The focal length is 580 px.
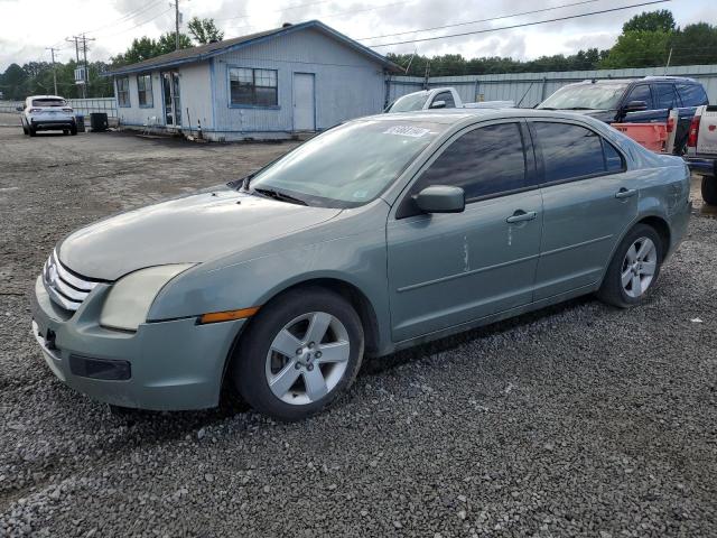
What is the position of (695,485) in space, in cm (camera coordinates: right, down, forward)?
(149, 96, 255)

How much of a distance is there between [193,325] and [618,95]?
10.8m

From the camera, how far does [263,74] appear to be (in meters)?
22.3

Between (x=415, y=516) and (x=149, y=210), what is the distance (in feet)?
7.70

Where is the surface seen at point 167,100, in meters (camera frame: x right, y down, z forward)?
(-8.53, -7.53, 25.77)

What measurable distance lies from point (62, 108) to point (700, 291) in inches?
1114

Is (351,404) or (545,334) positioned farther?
(545,334)

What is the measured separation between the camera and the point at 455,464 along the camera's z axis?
2.68 m

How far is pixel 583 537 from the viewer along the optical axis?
7.37 feet

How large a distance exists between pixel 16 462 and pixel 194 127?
22.1 metres

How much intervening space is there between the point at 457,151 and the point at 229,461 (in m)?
2.20

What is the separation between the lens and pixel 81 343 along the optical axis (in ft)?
8.70

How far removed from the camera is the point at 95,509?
7.80 ft

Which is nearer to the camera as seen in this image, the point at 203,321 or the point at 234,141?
the point at 203,321

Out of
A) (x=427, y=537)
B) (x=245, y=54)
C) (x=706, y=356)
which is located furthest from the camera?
(x=245, y=54)

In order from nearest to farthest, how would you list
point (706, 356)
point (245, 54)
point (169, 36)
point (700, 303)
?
point (706, 356)
point (700, 303)
point (245, 54)
point (169, 36)

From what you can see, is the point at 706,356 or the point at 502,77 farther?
the point at 502,77

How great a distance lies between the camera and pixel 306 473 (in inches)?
103

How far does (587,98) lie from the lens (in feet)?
37.9

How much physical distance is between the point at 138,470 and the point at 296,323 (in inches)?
39.0

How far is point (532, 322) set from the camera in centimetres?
442

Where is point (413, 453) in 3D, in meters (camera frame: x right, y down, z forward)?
(0.27, 0.88, 2.77)

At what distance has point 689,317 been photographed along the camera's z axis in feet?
14.8
